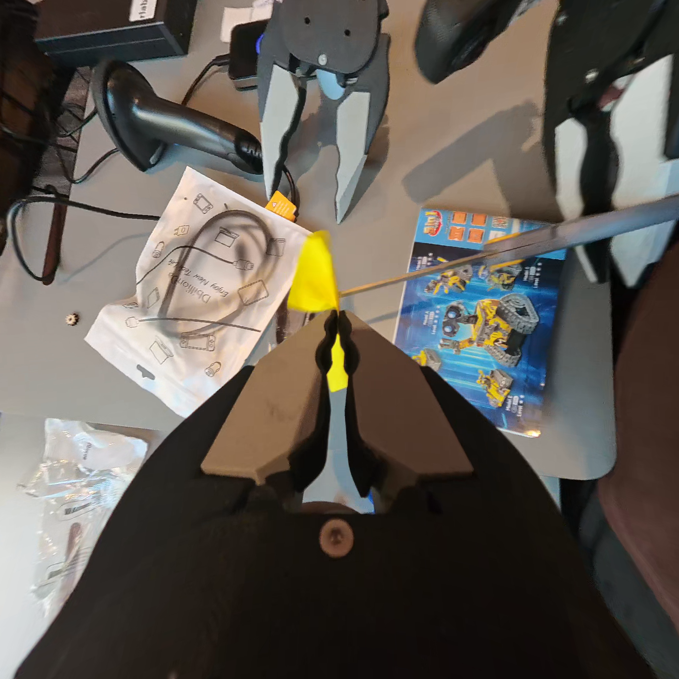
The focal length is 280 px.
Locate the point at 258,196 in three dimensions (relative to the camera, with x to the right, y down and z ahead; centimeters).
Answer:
(-8.7, -15.4, 30.8)

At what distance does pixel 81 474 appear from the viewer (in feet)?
1.189

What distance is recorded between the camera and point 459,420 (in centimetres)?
7.7

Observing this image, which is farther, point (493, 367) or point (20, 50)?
point (20, 50)

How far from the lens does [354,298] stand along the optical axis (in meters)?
0.276

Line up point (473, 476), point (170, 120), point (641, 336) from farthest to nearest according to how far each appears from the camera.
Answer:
1. point (170, 120)
2. point (641, 336)
3. point (473, 476)

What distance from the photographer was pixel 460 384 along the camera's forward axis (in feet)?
0.813

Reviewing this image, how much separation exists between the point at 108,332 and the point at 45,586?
27.4 centimetres

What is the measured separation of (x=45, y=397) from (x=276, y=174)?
1.170 feet

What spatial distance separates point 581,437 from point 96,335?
46.3cm

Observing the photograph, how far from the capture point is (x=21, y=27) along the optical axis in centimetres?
36.6

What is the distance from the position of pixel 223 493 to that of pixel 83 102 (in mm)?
571

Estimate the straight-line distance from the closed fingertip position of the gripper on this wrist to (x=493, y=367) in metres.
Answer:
0.166

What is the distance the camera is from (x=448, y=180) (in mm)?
274

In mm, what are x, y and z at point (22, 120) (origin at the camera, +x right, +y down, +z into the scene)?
(-401, -276, 360)

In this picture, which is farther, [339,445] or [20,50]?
[20,50]

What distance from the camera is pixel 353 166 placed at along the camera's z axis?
24.5 cm

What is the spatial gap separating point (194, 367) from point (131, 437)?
0.654ft

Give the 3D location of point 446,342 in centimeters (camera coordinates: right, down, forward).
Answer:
(9.5, 0.3, 25.4)

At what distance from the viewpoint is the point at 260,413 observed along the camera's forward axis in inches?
3.07

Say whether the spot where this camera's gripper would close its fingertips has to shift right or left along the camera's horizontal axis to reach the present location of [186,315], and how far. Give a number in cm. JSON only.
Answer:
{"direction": "left", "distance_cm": 14.6}

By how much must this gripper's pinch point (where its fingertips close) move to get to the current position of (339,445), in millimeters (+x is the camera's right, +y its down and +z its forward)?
(0, 113, 111)

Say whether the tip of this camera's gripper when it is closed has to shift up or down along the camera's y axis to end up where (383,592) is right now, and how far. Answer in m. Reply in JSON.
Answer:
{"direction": "down", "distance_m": 0.054}

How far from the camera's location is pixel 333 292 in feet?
0.464

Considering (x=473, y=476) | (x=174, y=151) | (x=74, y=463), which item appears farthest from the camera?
(x=74, y=463)

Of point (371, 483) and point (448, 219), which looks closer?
point (371, 483)

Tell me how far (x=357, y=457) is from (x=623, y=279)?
19.5cm
